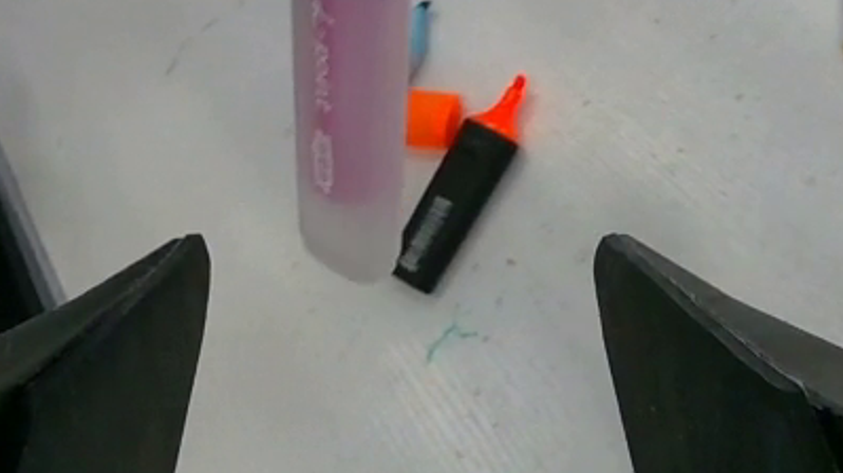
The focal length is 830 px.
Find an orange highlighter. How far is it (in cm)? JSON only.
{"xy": [478, 161], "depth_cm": 34.4}
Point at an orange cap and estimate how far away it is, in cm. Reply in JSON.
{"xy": [436, 112], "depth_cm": 36.4}
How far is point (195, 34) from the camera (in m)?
0.465
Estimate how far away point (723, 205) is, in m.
0.311
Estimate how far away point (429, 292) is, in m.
0.342
